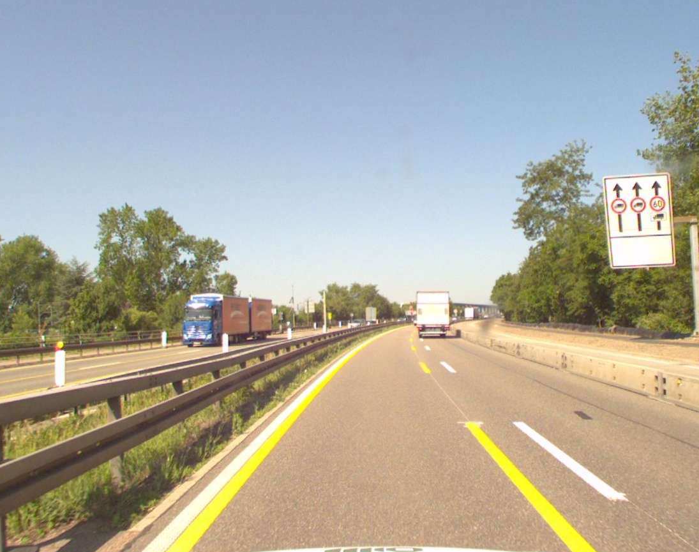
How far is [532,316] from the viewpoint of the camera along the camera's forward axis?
7090cm

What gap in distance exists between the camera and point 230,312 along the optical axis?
51.1m

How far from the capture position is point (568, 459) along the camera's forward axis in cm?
639

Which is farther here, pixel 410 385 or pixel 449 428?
pixel 410 385

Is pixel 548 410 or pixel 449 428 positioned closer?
pixel 449 428

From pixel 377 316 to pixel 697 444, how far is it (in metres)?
70.9

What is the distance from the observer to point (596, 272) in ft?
146

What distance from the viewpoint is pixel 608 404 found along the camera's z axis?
10.5 m

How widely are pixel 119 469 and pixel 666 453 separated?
5815 mm

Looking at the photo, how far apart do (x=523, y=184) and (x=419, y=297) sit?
17291 mm

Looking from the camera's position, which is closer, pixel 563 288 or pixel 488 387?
pixel 488 387

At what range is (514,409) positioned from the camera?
399 inches

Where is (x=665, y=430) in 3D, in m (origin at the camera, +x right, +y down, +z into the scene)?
(4.21, 2.03, 8.01)

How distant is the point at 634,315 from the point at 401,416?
3658 centimetres

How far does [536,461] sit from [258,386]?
26.1 feet

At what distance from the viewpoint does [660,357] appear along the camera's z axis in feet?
69.4

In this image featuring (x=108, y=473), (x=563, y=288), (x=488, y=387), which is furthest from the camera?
(x=563, y=288)

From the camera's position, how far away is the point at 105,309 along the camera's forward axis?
55.0 metres

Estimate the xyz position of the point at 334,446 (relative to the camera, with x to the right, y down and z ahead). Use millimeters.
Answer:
(-176, 2067, 7488)

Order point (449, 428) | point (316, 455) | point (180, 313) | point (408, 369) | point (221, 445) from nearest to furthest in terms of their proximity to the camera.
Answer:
point (316, 455) → point (221, 445) → point (449, 428) → point (408, 369) → point (180, 313)

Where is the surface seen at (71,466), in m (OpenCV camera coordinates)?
(-2.05, 1.40, 4.57)

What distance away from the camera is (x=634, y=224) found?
92.4 feet

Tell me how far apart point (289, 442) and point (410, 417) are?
2.51 meters
